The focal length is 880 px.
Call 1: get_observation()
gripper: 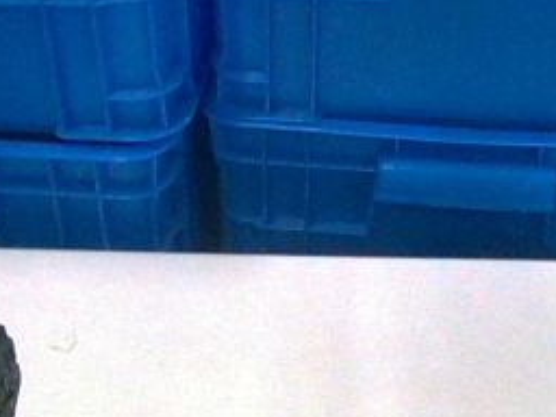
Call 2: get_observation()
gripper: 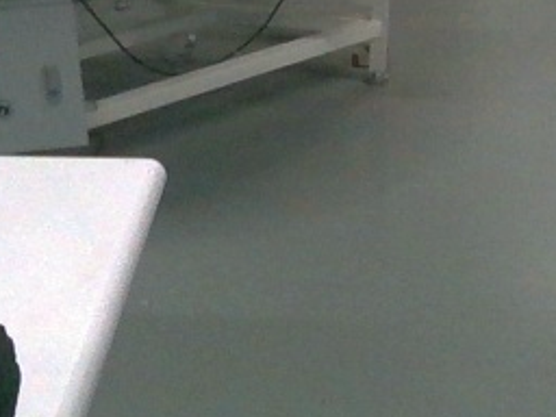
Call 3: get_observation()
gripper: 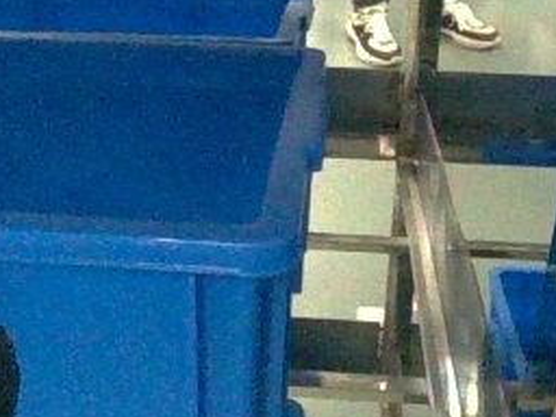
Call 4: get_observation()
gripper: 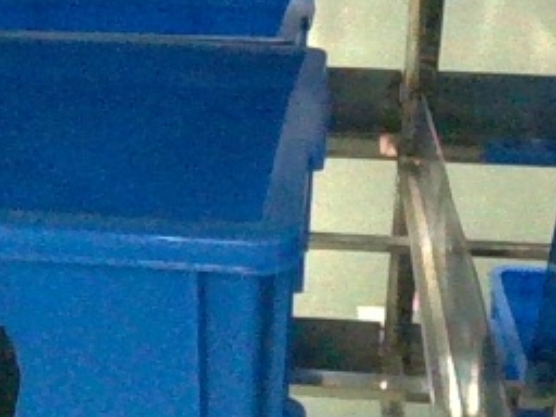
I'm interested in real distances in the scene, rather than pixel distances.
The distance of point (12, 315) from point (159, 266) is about 8 cm.
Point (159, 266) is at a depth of 35 cm.
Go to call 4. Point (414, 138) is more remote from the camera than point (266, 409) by 57 cm.
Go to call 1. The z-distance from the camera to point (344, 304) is 46 cm.
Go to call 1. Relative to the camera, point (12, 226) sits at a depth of 52 cm.
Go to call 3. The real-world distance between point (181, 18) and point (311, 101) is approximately 49 cm.
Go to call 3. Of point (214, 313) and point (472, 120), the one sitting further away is point (472, 120).
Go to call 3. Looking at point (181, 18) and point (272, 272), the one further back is point (181, 18).
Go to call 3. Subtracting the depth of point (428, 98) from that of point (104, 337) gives -66 cm.
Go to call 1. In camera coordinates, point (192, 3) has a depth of 49 cm.
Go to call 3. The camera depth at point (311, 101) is 52 cm.
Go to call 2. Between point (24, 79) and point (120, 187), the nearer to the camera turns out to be point (120, 187).
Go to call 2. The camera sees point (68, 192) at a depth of 58 cm.
